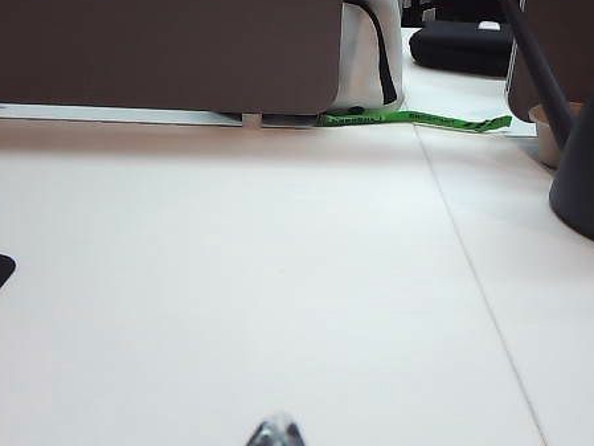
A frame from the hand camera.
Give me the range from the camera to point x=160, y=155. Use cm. 64.1 centimeters
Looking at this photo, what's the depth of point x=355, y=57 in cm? 73.5 centimeters
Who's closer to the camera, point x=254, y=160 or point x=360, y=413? point x=360, y=413
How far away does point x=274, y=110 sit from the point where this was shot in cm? 71.1 centimeters
